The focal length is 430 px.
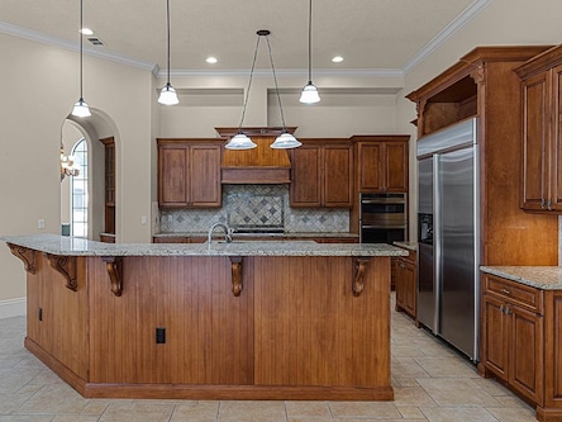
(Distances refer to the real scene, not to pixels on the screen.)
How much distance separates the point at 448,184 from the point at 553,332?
158cm

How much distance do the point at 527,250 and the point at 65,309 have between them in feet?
11.9

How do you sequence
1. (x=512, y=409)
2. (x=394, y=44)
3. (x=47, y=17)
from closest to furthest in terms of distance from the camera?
(x=512, y=409)
(x=47, y=17)
(x=394, y=44)

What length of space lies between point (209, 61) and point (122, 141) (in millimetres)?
1714

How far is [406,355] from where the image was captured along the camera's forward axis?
13.2 ft

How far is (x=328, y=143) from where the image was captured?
270 inches

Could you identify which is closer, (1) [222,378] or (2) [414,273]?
(1) [222,378]

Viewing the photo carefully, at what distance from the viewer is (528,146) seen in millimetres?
3340

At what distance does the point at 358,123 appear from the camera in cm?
732

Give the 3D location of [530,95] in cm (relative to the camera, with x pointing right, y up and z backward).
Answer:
(183, 85, -330)

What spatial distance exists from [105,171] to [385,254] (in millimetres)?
5954

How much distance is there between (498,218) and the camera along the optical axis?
3483 mm

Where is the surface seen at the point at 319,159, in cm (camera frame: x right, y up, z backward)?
(60, 82, -687)

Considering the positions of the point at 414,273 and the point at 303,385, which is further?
the point at 414,273

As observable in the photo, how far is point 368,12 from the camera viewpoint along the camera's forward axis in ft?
15.3

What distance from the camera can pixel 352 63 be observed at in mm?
6453

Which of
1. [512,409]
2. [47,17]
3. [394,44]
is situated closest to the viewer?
[512,409]

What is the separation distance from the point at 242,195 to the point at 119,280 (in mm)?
4203

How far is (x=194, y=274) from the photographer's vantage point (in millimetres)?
3057

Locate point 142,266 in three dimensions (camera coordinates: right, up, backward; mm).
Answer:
(-992, -396, -3039)

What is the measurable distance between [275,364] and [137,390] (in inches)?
38.9

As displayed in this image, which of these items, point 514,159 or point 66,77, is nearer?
point 514,159

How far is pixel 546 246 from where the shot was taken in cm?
349
